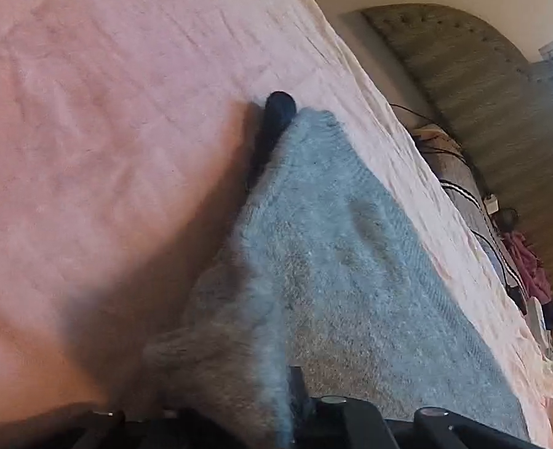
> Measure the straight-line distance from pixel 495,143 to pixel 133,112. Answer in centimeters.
135.2cm
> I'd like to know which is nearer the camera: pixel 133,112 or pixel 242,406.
Pixel 242,406
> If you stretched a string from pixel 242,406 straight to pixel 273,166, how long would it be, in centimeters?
13.7cm
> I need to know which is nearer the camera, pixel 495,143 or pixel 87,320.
Pixel 87,320
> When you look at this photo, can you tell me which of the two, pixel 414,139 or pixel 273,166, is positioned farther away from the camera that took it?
Pixel 414,139
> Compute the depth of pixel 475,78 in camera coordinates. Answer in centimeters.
119.4cm
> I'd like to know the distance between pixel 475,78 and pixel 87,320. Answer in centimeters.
132.5cm
